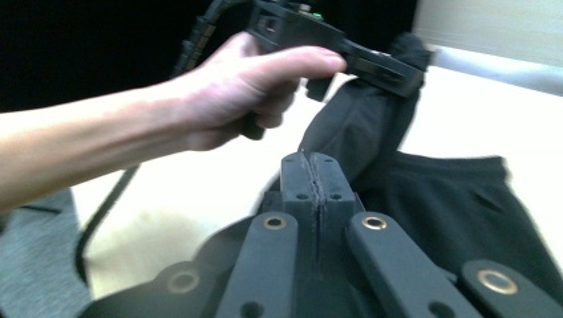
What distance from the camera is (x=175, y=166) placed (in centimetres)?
41.1

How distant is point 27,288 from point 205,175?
1.302m

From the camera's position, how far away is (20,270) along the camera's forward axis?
4.020 ft

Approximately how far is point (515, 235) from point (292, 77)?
24.3 cm

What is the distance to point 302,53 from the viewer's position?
0.183 meters

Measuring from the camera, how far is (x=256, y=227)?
0.068m

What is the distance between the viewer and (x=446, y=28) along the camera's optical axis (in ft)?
4.635

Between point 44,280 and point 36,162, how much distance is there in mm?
1373

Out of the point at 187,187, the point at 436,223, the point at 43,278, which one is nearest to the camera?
the point at 436,223

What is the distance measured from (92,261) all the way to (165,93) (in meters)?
0.230

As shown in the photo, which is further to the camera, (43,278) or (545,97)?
(43,278)

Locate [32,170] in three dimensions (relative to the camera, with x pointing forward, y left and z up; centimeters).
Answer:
(18.7, 16.2, -0.8)

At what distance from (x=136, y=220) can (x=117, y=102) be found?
0.656 feet

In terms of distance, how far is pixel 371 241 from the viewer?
0.065 metres

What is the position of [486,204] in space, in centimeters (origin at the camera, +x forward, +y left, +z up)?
(28.1, -20.2, -4.5)

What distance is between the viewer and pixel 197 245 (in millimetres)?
302

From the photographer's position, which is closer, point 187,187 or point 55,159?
point 55,159

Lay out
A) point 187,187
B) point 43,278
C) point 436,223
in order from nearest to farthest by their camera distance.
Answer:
point 436,223 < point 187,187 < point 43,278

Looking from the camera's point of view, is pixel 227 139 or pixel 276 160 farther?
pixel 276 160

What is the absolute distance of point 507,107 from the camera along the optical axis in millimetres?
397

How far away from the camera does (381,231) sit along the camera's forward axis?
0.223 ft

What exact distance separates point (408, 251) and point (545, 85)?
1709 mm

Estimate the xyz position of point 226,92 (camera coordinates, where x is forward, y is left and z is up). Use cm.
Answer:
(18.7, 3.5, 4.3)
